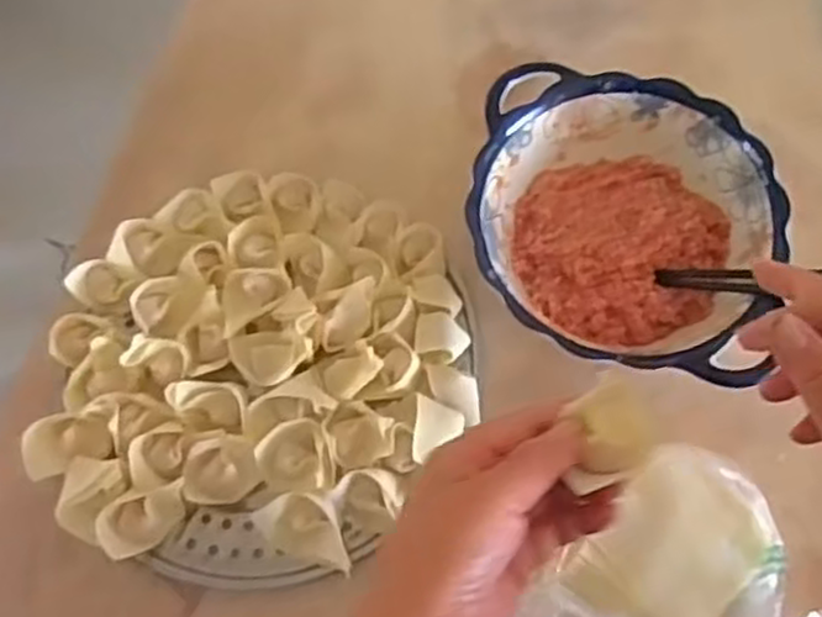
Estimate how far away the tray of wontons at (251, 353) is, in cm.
57.0
